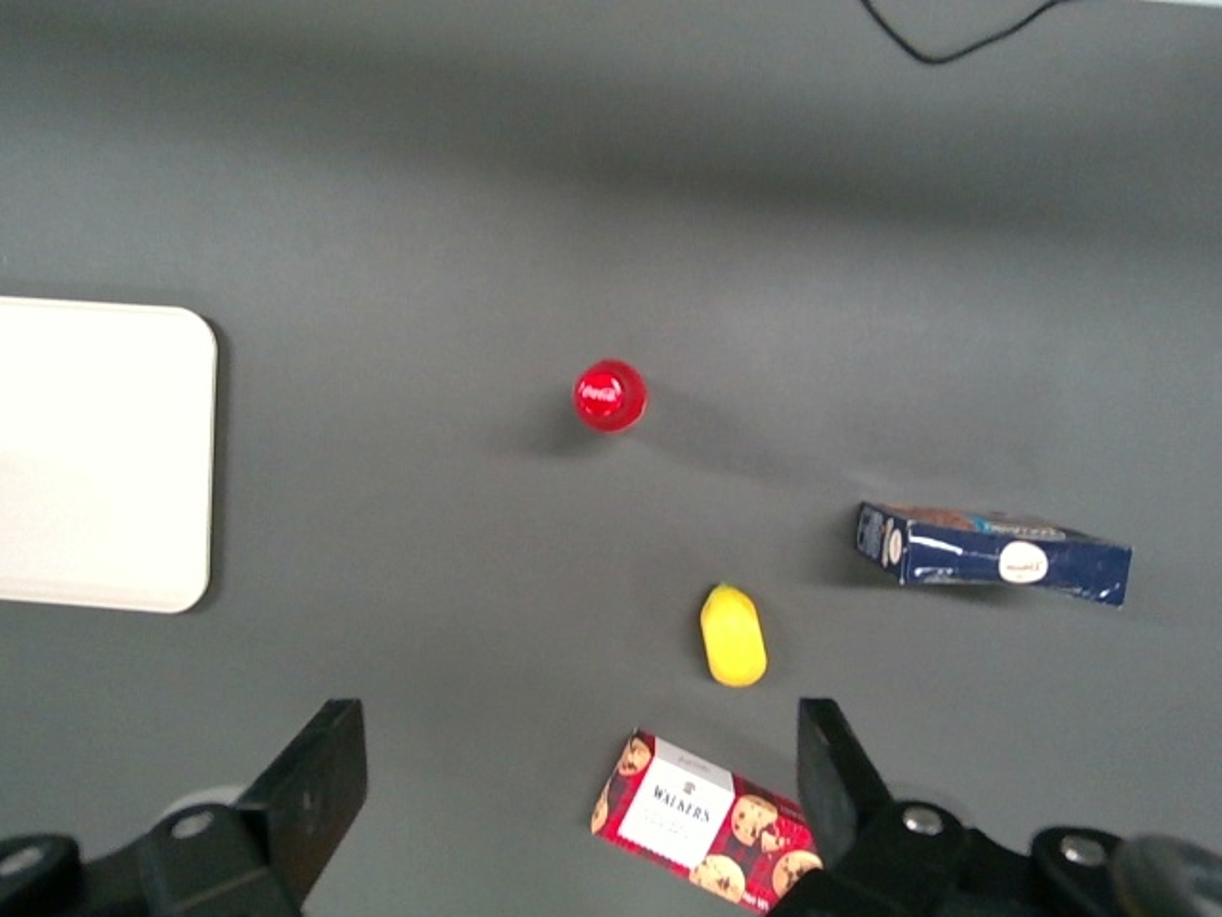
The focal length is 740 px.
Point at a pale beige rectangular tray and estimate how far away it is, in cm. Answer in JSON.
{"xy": [96, 461], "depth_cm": 62.6}
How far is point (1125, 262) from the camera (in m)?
0.60
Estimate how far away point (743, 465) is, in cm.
61.8
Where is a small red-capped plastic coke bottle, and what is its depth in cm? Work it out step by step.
Position in the image: (608, 396)
Opposite edges: (611, 360), (611, 432)
Apparent size = 432 - 360 = 72 px
Real size: about 5.1 cm
Depth = focal length * real size / apparent size = 740 * 5.1 / 72 = 52.4 cm
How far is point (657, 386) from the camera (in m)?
0.61
